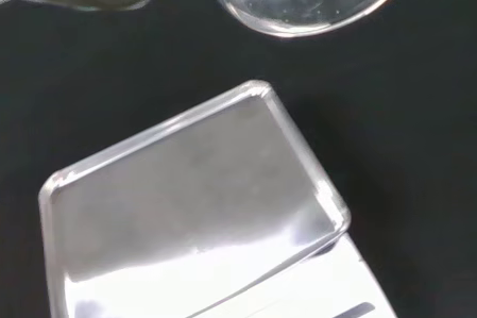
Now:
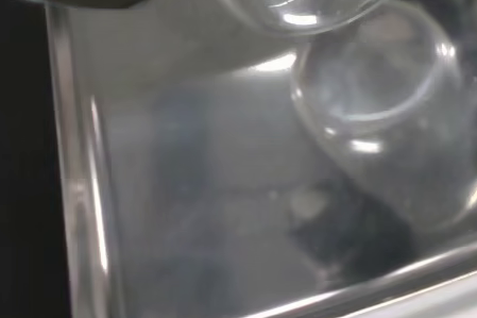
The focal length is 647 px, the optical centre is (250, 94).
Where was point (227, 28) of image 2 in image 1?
[125, 227]
